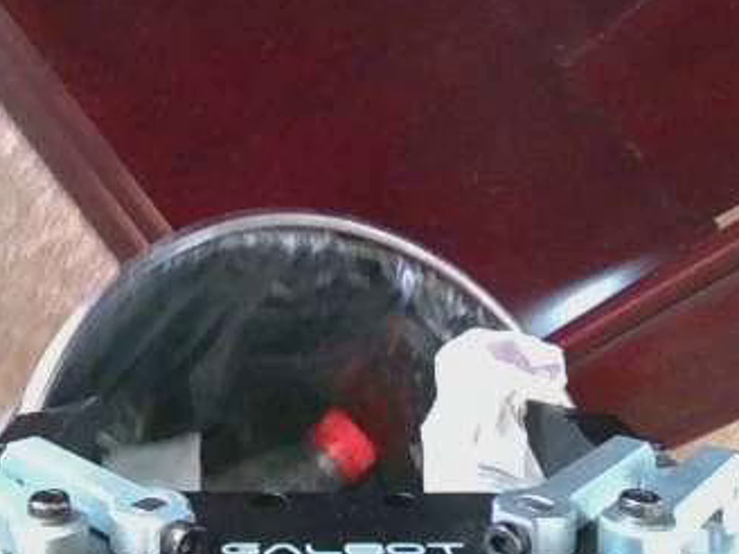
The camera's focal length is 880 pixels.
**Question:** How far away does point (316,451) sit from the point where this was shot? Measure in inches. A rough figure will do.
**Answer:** Depth: 17 in.

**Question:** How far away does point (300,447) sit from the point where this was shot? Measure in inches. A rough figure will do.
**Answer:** Depth: 18 in.

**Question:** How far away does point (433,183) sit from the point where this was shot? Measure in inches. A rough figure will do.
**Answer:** Depth: 25 in.

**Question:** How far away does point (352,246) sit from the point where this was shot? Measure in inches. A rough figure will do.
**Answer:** Depth: 13 in.

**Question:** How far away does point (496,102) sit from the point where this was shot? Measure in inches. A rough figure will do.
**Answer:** Depth: 27 in.

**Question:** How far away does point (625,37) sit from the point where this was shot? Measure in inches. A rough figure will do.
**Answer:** Depth: 28 in.

